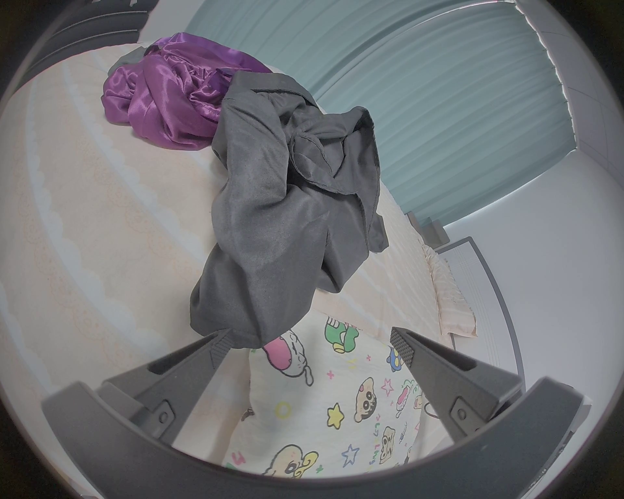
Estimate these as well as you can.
Question: Can you tell me whether pixel [206, 278] or pixel [348, 241] is closer to the camera?
Answer: pixel [206, 278]

Question: How far does pixel [378, 354] lie from the point of view of this shot, in inches? Roughly is fine. Leave out the unit.
Answer: 7

Question: Depth-wise, which is further back, pixel [301, 240] or pixel [357, 336]?
Answer: pixel [357, 336]

Question: Camera-to-pixel [241, 394] range, in inches? Roughly is fine. Leave out the unit.
Answer: 4

Question: How far back from the lens is pixel [396, 125], in inches? Roughly is fine. Leave out the unit.
Answer: 41

Question: Length of the straight line joining pixel [396, 125] and pixel [301, 240], in inches? Roughly is fine. Leave out the unit.
Answer: 59

Question: How far does pixel [348, 241] sit from pixel [357, 336], in inches? Roughly is fine. Leave out the unit.
Answer: 4

Question: How distant is pixel [241, 394] from pixel [378, 354], in inches? Roughly is fine. Leave out the unit.
Answer: 6

